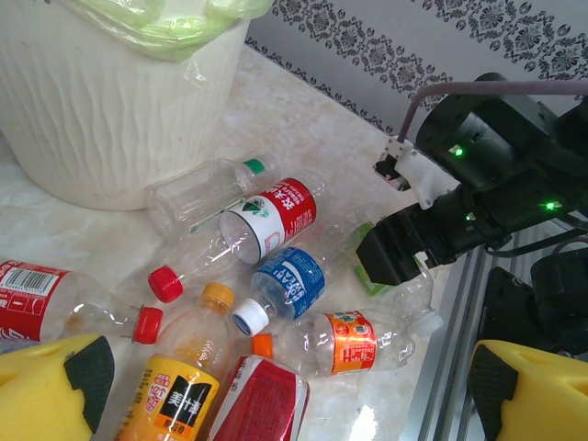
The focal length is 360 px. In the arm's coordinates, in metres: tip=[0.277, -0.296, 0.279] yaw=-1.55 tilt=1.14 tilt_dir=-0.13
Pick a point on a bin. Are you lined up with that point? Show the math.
Bin: at (101, 110)
Spot straight below the gripper: below the image
Error right in the image ≈ -0.115 m
Error up in the image ≈ 0.200 m
Image right, in the arm's axes = (cos(yaw), sin(yaw)) = (cos(-1.55), sin(-1.55)) = (0.021, -1.000)
Image up, in the arm's axes = (-sin(yaw), cos(yaw)) = (1.000, 0.021)
Move = error right × image right + error up × image up = -0.115 × (0.021, -1.000) + 0.200 × (1.000, 0.021) = (0.198, 0.119) m
New position = tip + move = (0.277, -0.296) + (0.198, 0.119) = (0.475, -0.177) m
Distance to move = √(0.198² + 0.119²) = 0.231 m
Lined up (within 0.02 m)? 0.231 ≥ 0.02, so no
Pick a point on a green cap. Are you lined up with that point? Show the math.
Green cap: at (254, 166)
Spot straight below the gripper: below the image
Error right in the image ≈ 0.022 m
Error up in the image ≈ 0.282 m
Image right, in the arm's axes = (cos(yaw), sin(yaw)) = (cos(-1.55), sin(-1.55)) = (0.021, -1.000)
Image up, in the arm's axes = (-sin(yaw), cos(yaw)) = (1.000, 0.021)
Move = error right × image right + error up × image up = 0.022 × (0.021, -1.000) + 0.282 × (1.000, 0.021) = (0.282, -0.016) m
New position = tip + move = (0.277, -0.296) + (0.282, -0.016) = (0.559, -0.312) m
Distance to move = √(0.282² + (-0.016)²) = 0.282 m
Lined up (within 0.02 m)? 0.282 ≥ 0.02, so no
